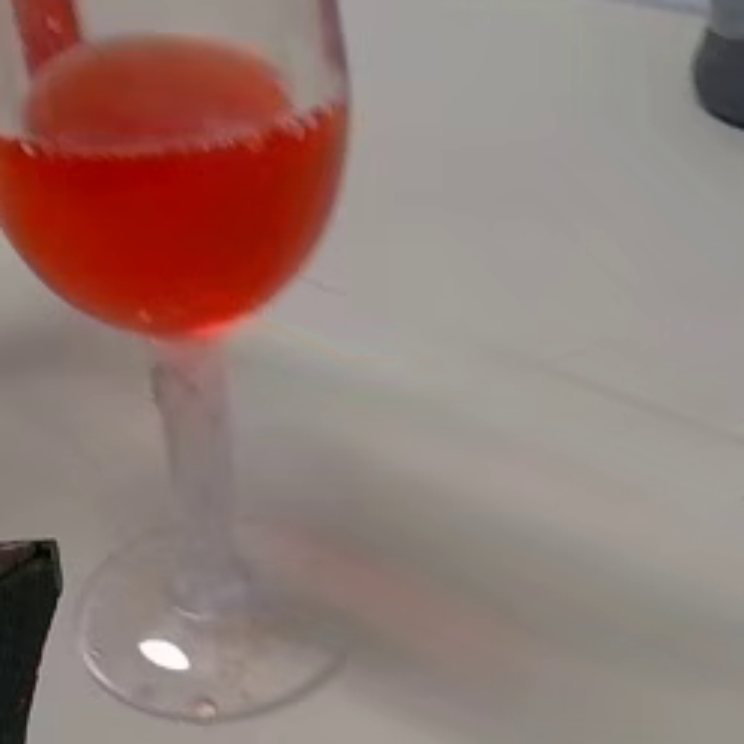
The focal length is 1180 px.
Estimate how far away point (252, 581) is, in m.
0.306
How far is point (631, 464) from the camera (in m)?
0.343
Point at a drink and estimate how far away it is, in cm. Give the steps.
Pixel: (162, 192)
Edge pixels: (28, 108), (305, 255)
Apparent span = √((305 − 28)² + (255 − 108)²) = 314 px
Real span ≈ 5.2 cm
Depth = focal length × real span ÷ apparent span = 1180 × 5.2 ÷ 314 = 19.5 cm
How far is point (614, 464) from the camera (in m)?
0.343
